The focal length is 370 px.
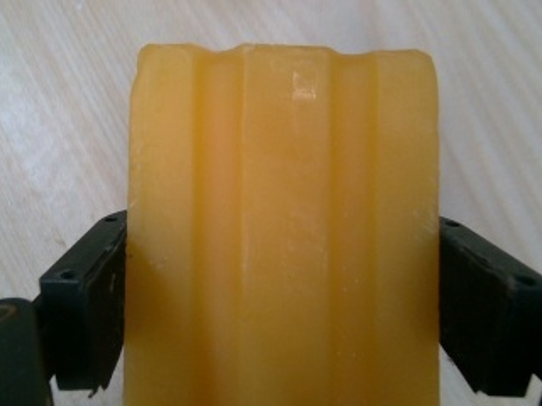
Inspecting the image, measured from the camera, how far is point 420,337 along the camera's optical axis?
82mm

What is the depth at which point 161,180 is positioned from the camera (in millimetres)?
77

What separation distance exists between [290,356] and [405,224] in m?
0.037

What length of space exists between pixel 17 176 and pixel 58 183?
1.5 centimetres

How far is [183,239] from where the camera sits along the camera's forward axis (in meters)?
0.077

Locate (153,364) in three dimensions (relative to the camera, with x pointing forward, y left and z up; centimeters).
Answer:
(7.6, 2.5, -3.4)

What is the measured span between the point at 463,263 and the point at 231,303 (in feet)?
0.157

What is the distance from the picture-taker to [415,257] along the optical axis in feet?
0.269

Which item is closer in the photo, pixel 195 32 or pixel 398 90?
pixel 398 90

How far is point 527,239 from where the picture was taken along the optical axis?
15.6 cm

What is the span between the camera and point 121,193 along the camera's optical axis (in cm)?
13.3

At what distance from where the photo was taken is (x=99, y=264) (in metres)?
0.067

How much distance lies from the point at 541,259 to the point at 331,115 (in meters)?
0.128

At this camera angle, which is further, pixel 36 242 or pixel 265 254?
pixel 36 242

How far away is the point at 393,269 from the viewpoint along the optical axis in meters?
0.081

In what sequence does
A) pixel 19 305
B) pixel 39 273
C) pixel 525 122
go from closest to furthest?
pixel 19 305, pixel 39 273, pixel 525 122

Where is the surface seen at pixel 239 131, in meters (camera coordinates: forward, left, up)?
(0.078, 0.007, 0.015)

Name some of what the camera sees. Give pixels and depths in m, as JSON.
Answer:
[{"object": "ridged yellow-orange soap-like block", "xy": [283, 229], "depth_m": 0.078}]
